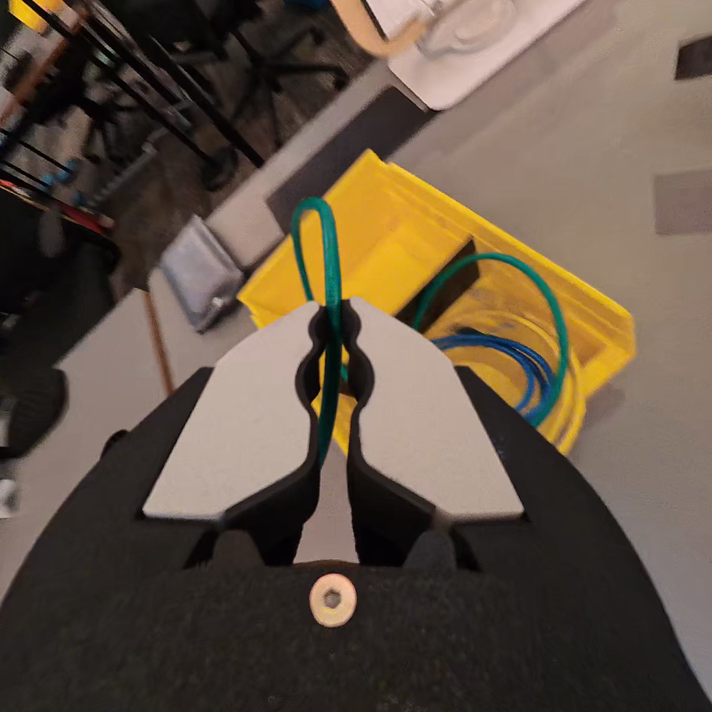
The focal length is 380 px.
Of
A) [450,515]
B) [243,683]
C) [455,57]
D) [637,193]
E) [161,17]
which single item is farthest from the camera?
[161,17]

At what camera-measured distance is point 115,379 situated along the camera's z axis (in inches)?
26.30

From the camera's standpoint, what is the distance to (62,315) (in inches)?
48.66

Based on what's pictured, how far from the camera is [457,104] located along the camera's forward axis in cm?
48.1

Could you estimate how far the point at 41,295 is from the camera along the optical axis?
54.58 inches

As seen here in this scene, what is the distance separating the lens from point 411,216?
43.0cm

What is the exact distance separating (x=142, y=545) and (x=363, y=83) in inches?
26.88

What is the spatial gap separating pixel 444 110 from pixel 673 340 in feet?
1.234

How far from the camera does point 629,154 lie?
0.373 meters

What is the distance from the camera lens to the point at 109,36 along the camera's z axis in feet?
5.518

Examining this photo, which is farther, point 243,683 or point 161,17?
point 161,17

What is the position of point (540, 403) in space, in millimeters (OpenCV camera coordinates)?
(133, 33, 286)

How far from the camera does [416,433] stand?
0.079 metres

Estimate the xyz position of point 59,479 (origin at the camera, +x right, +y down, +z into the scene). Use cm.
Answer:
(-52.3, 21.6, 66.7)

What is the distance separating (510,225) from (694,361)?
0.199m

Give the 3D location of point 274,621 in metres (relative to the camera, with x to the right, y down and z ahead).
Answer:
(-0.010, 0.032, 0.049)

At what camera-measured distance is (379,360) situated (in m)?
0.098

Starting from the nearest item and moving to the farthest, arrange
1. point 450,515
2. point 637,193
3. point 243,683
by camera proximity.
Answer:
point 243,683 < point 450,515 < point 637,193

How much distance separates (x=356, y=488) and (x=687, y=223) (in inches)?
16.31

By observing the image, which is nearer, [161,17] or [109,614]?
[109,614]

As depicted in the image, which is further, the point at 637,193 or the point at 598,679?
the point at 637,193

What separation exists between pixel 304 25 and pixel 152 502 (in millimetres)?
2503

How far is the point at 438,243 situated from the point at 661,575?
332 mm
